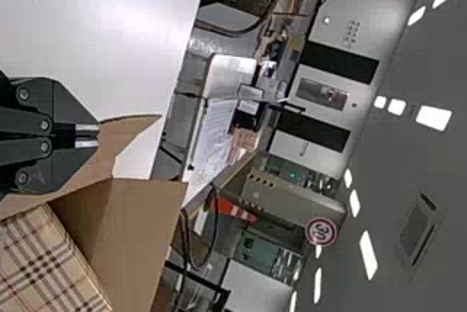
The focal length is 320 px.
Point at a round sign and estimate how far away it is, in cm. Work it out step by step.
Pixel: (320, 229)
Endpoints: (306, 232), (336, 232)
Size in pixels = 336 - 306 = 30 px
Physical size ≈ 44.5 cm
Depth = focal length × physical size / size in pixels = 320 × 44.5 / 30 = 474.7 cm
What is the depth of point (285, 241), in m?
11.22
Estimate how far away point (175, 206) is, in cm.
31.0
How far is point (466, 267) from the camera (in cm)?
267.7
